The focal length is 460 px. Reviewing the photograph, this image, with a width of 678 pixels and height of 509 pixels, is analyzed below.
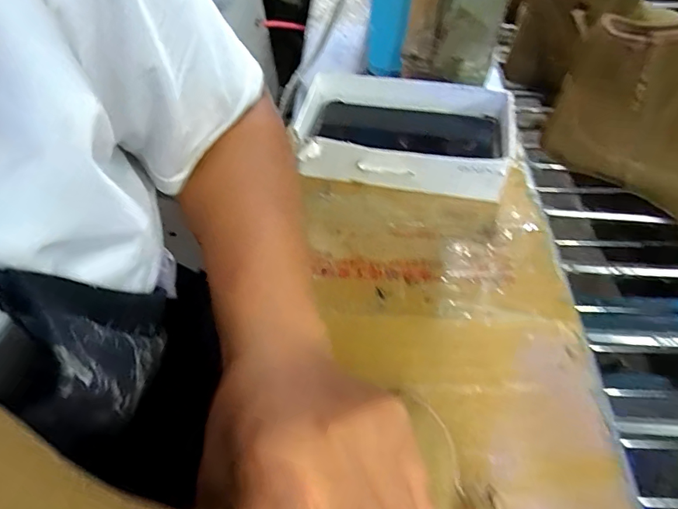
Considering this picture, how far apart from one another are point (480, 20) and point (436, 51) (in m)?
0.044

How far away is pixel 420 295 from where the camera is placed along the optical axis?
13.69 inches

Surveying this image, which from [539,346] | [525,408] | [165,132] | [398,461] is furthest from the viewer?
[539,346]

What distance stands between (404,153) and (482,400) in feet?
0.651

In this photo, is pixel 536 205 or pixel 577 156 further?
pixel 577 156

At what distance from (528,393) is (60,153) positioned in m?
0.286

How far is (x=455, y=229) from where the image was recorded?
39.1cm

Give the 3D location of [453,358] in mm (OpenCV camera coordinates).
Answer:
(78, 71, 311)

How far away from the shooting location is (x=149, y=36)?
0.197 m

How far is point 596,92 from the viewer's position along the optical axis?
0.431 metres

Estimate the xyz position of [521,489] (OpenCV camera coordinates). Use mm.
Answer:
(103, 133, 259)

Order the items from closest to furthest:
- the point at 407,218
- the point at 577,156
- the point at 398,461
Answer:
the point at 398,461
the point at 407,218
the point at 577,156

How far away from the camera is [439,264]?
1.200 feet

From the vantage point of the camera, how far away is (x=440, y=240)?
1.256 ft

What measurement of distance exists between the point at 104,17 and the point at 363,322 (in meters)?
0.238

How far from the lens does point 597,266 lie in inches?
15.97

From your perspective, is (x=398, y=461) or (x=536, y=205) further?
(x=536, y=205)

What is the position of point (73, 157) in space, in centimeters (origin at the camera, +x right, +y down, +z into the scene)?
(-9.5, -3.4, 16.3)

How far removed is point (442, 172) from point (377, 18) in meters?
0.210

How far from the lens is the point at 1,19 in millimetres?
140

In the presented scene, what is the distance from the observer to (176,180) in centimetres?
28.9

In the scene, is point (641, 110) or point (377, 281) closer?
point (377, 281)

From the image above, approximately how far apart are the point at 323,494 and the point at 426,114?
0.386m
